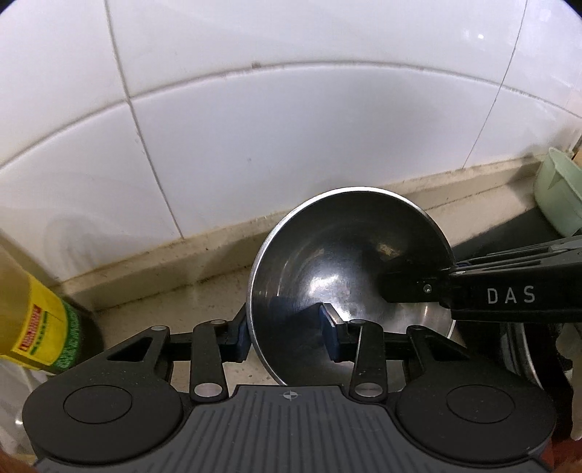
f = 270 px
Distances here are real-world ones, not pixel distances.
spatial distance the spot at pixel <69, 279> to the spot at pixel <314, 284>: 21.3cm
real distance the spot at pixel <510, 241> to the spot at pixel <176, 296>: 40.4cm
lens-to-spot at pixel <497, 191> distance: 33.5cm
the spot at pixel <202, 66> range from camera: 11.2cm
distance camera to the spot at pixel <69, 279>: 18.3cm
camera-nearest of the spot at pixel <510, 241> and the spot at pixel <314, 284>: the spot at pixel <314, 284>
the spot at pixel <514, 174> observed depth: 33.6cm
